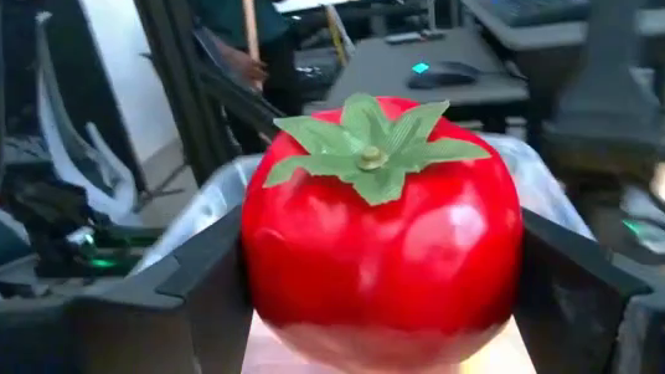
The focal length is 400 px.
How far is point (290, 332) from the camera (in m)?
0.086
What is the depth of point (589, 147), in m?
0.323
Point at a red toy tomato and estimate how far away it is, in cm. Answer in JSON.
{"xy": [379, 239], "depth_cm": 7.6}
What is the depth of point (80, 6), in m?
1.941
